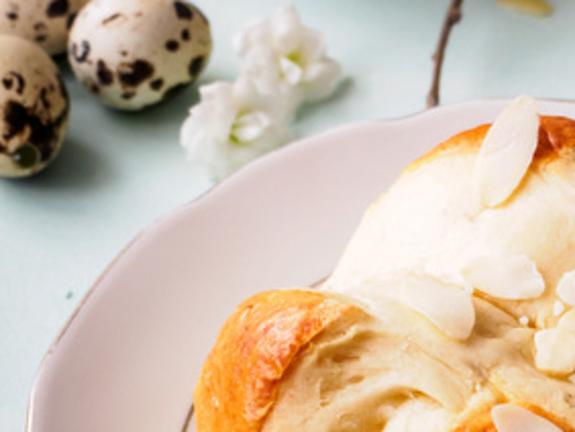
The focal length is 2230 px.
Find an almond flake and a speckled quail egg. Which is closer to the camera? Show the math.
Almond flake: at (506, 151), depth ≈ 40.2 cm
Speckled quail egg: at (137, 45), depth ≈ 50.5 cm
Compare the depths: 40.2 < 50.5
Closer to the camera: almond flake
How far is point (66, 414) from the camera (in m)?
0.409
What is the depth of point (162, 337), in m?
0.428
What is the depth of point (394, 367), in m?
0.372
